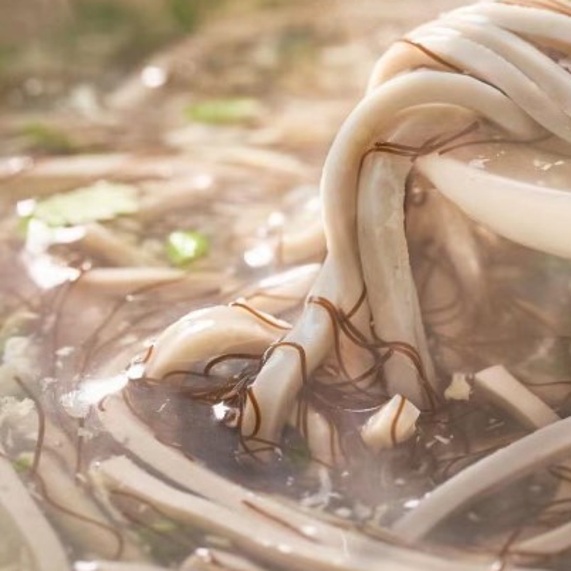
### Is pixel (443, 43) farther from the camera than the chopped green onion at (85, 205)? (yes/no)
no

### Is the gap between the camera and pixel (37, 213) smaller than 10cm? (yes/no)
no

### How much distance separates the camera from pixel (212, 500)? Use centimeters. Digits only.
20.4

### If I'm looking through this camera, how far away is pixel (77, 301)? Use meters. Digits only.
0.227

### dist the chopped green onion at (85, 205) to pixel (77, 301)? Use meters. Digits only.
0.016

